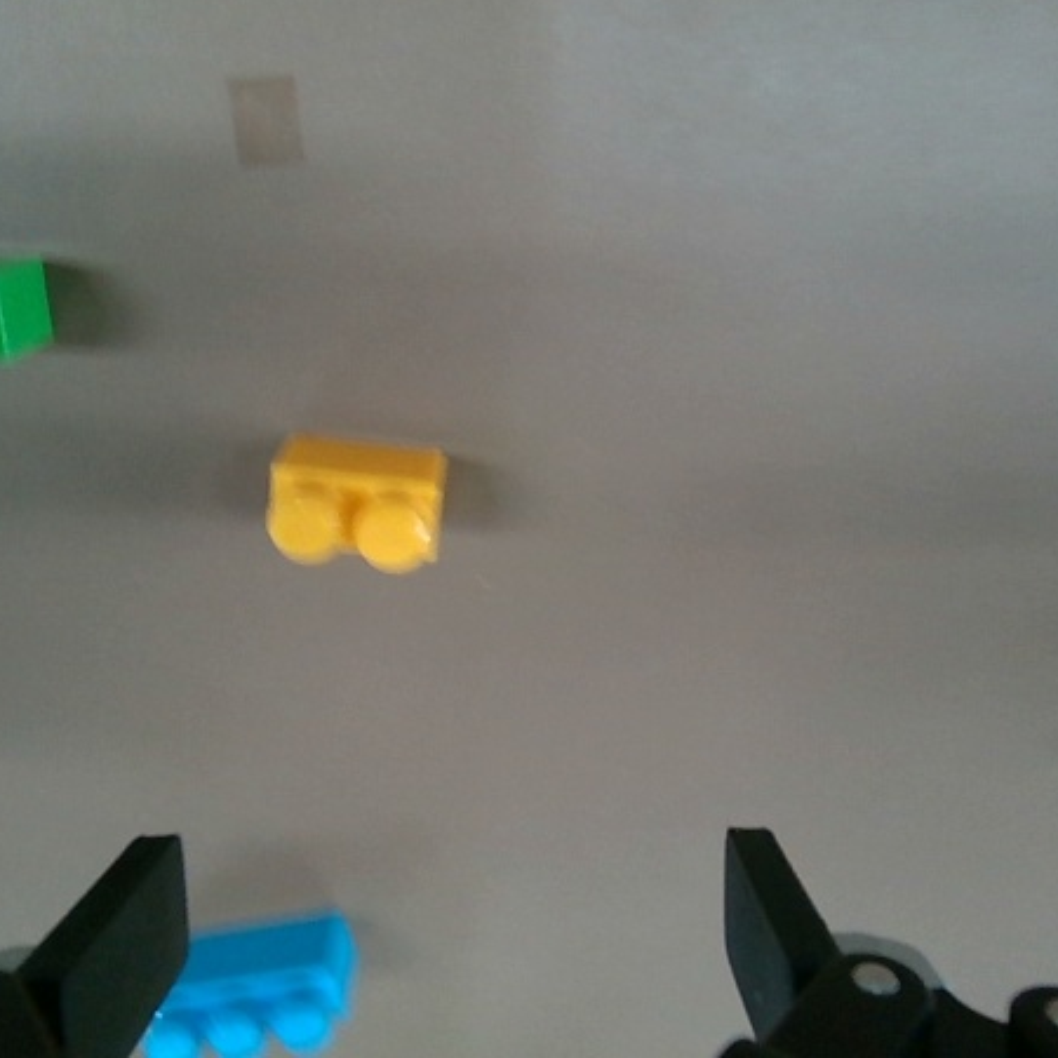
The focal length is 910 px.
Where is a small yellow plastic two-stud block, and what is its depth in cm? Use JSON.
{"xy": [365, 499], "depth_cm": 34.5}
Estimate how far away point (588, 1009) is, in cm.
51.3
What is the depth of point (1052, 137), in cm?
34.0
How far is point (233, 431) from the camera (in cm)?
37.1
